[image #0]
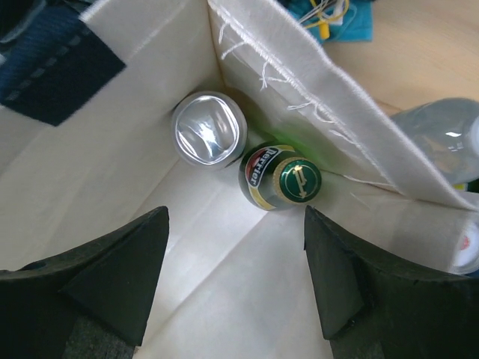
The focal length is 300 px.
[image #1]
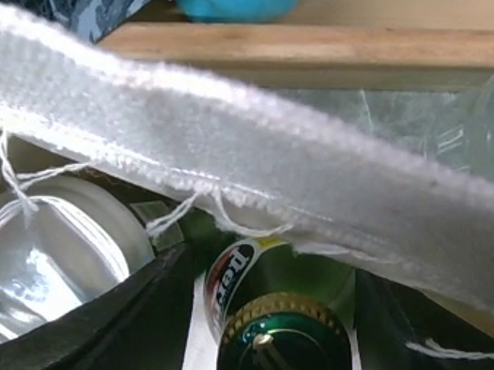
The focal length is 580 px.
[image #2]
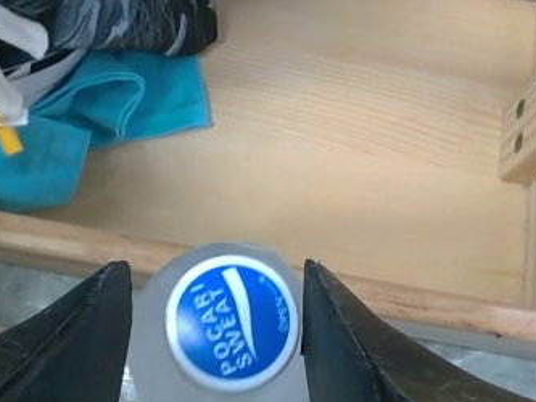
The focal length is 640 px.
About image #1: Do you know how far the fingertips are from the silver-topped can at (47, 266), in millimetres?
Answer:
Something like 59 millimeters.
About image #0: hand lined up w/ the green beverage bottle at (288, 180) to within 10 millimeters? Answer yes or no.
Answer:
No
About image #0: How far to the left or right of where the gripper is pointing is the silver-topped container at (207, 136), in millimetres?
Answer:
My estimate is 21 millimeters to the left.
